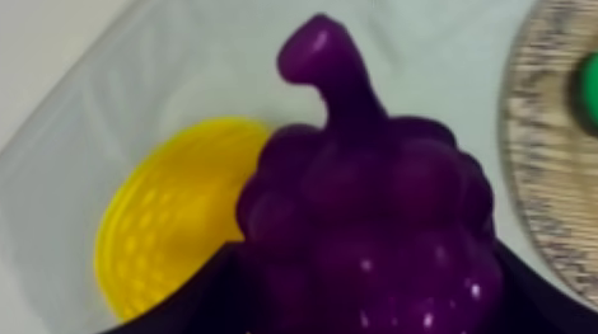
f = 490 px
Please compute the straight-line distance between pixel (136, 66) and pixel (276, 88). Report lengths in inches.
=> 6.2
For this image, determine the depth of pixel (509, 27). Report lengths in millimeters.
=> 358
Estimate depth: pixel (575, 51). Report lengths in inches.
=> 13.2
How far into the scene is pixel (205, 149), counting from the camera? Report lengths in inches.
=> 13.9
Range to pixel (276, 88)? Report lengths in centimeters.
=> 42.4
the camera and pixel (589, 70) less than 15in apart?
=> Yes.
